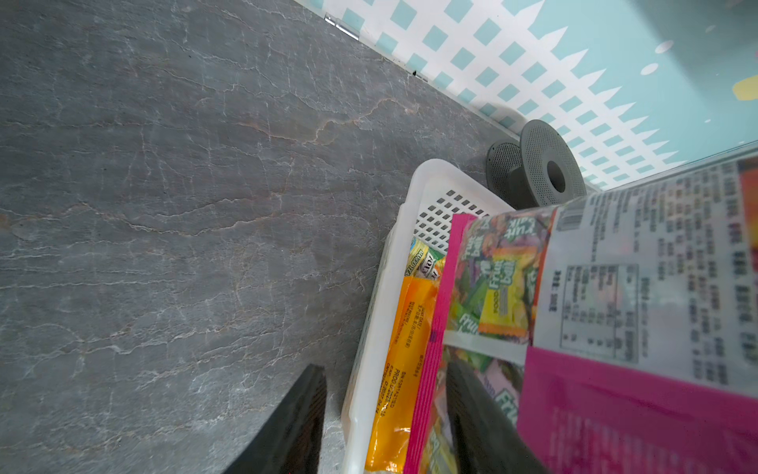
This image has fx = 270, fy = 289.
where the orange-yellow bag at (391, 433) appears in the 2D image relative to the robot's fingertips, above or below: below
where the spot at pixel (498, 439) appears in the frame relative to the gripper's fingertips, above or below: below
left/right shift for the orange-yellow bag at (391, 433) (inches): 0.3 to the right
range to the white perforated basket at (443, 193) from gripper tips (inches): 7.6
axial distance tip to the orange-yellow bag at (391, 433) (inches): 2.5
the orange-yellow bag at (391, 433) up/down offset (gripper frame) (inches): 6.2 down
